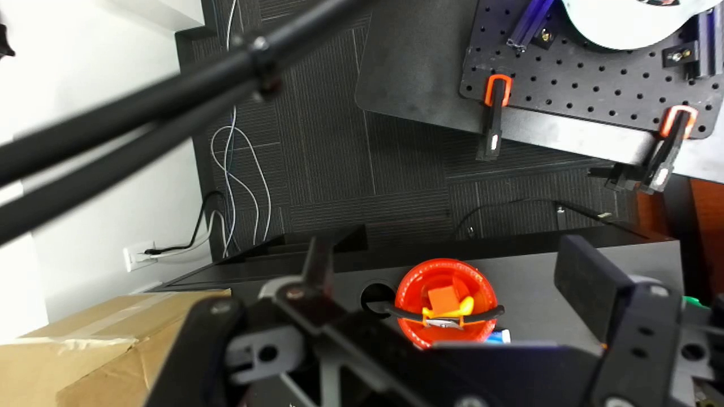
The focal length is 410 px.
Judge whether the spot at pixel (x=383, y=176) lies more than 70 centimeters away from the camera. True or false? true
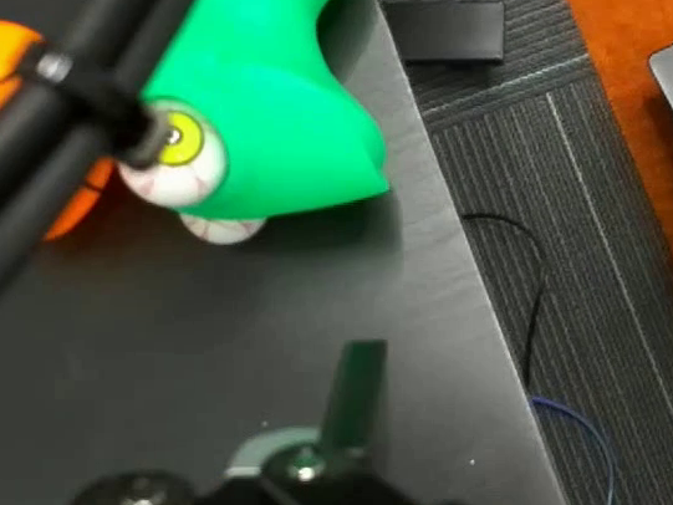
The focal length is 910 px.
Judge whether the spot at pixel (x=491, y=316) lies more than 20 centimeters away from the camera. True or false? true
